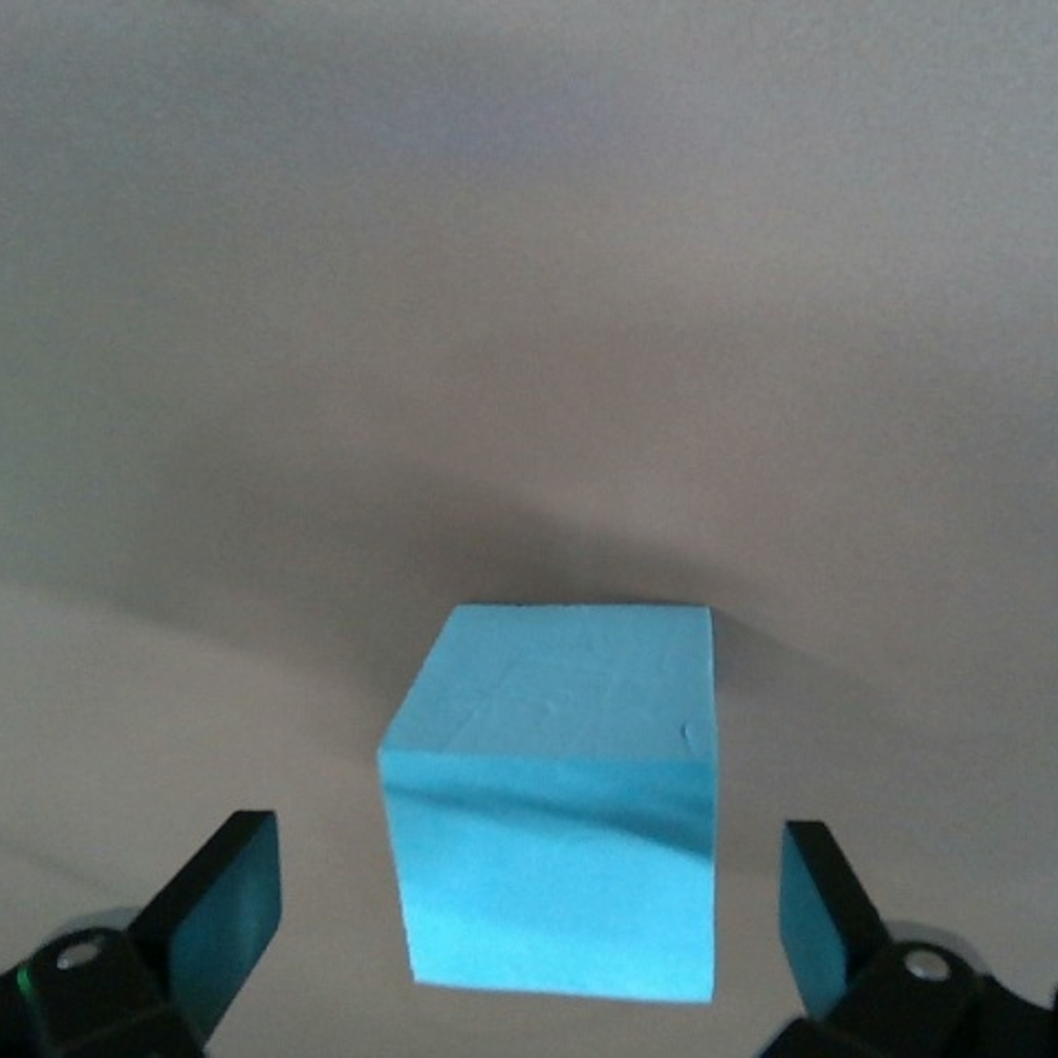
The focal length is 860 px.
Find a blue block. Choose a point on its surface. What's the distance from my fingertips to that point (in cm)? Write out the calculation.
Where the fingertips would meet: at (530, 861), depth ≈ 16.4 cm
Blue block: at (545, 759), depth ≈ 14.9 cm
Forward = object depth - fingertip depth = 14.9 - 16.4 = -1.5 cm
Right of the fingertips ≈ 0.4 cm
Down from the fingertips ≈ -2.4 cm
Distance = √(forward² + right² + down²) = √((-1.5)² + 0.4² + (-2.4)²) = 2.9 cm
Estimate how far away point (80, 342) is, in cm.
18.7
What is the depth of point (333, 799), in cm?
25.5
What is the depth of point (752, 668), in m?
0.202
